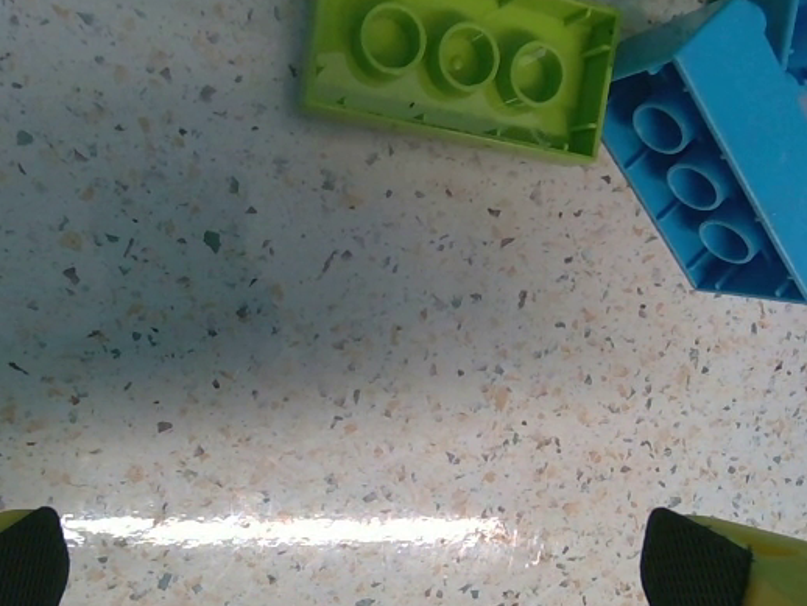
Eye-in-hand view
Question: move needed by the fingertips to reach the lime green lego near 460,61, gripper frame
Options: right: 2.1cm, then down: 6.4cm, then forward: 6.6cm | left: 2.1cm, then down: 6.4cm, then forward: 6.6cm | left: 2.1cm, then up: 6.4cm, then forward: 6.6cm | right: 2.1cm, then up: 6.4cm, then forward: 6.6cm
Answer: right: 2.1cm, then up: 6.4cm, then forward: 6.6cm

